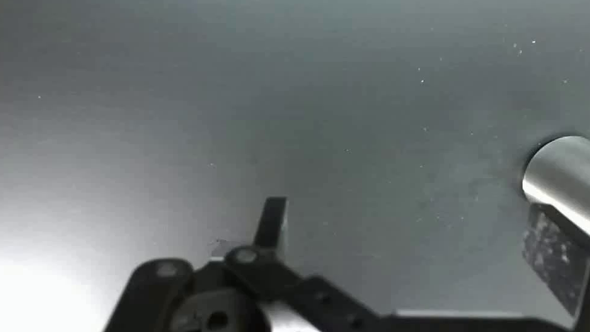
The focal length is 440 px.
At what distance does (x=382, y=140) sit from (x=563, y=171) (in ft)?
0.624

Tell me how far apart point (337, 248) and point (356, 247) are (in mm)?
22

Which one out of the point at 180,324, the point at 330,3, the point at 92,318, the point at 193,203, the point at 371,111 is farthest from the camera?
the point at 92,318

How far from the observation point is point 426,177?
50.0 centimetres

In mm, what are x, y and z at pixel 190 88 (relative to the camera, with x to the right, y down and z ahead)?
(-104, -78, 452)

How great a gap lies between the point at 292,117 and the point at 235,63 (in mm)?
79

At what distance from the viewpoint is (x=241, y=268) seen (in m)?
0.111

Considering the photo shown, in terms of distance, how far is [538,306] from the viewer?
574 millimetres

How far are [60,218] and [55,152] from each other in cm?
7.6

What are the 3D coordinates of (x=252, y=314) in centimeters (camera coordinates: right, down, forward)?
(-1.1, 3.8, 11.5)

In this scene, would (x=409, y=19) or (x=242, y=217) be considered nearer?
(x=409, y=19)

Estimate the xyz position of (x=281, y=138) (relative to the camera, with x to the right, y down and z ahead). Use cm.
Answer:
(-1.4, -2.9, 47.5)

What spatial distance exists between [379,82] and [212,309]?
38.1 cm

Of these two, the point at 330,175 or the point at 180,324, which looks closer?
the point at 180,324

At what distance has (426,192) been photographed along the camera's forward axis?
0.507m

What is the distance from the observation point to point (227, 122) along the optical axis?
46.6cm

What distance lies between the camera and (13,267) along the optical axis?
20.36 inches

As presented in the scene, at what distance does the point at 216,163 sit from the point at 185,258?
125mm

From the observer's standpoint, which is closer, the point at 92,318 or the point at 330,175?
the point at 330,175

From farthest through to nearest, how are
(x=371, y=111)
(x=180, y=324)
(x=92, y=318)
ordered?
(x=92, y=318) → (x=371, y=111) → (x=180, y=324)

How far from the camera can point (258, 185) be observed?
19.44 inches

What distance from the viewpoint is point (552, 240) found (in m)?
0.137

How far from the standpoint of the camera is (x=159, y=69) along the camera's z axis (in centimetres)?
44.4
